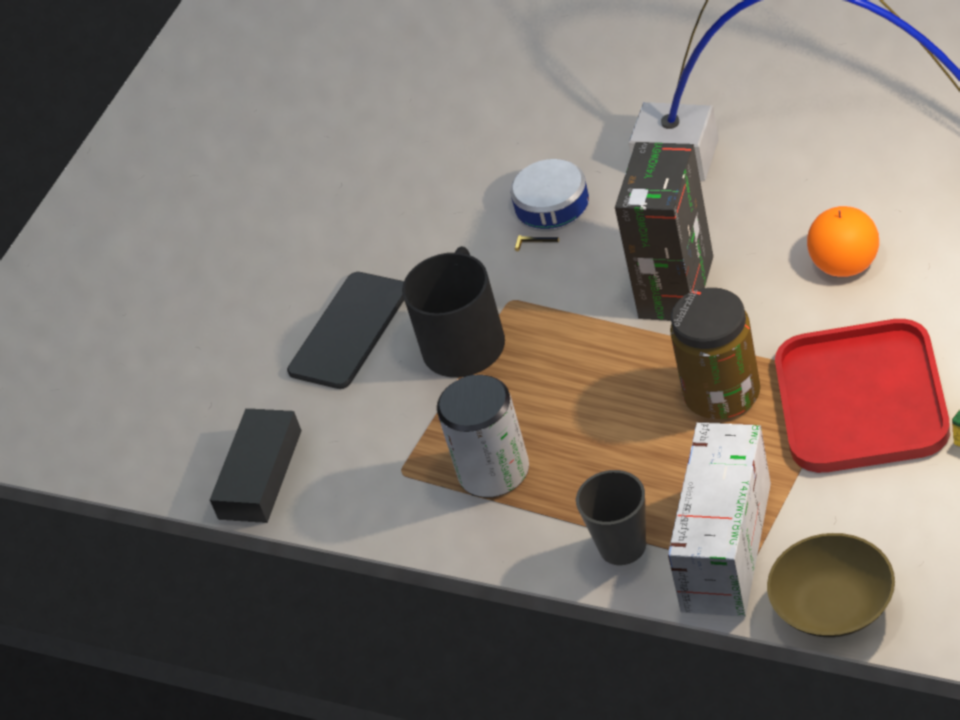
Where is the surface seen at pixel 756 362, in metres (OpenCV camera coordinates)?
(0.278, 0.003, 2.355)

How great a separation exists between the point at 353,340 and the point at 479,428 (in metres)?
0.306

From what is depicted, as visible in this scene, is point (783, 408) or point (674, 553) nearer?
point (674, 553)

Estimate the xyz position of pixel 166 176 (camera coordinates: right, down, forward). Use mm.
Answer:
(-374, -219, 2800)

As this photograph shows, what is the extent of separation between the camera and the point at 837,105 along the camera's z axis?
8.700ft

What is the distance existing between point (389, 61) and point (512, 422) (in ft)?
2.349

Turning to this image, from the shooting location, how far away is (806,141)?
2622 mm

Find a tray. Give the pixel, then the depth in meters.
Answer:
(861, 395), 2.348 meters

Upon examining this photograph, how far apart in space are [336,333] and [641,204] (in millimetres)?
391

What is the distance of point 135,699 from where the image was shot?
2113 mm

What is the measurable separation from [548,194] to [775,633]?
2.083 ft

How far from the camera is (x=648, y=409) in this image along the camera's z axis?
239.6 centimetres

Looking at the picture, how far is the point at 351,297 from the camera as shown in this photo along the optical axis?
258.4 centimetres

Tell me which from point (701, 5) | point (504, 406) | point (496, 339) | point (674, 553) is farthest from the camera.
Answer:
point (701, 5)

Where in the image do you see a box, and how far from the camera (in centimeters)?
(663,227), 237.1 centimeters

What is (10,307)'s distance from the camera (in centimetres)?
269.7

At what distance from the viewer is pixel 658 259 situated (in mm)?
2409

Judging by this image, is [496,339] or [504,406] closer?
[504,406]

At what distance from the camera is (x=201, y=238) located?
8.898 feet
